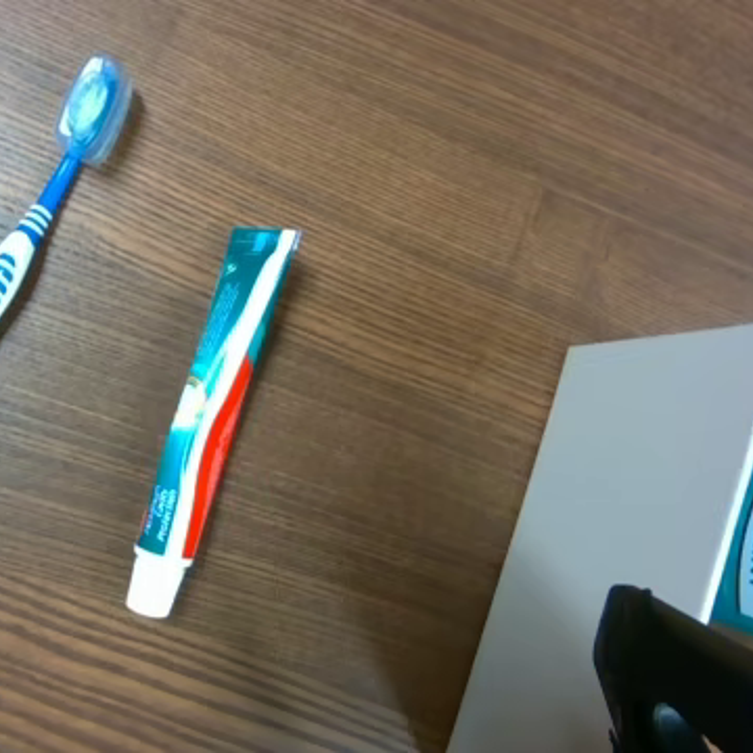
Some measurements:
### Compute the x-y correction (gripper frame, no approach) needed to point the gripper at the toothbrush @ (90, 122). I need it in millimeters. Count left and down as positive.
(63, -49)

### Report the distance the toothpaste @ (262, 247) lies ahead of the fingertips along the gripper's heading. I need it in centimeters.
16.8

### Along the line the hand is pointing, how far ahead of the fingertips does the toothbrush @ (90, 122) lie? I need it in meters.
0.176

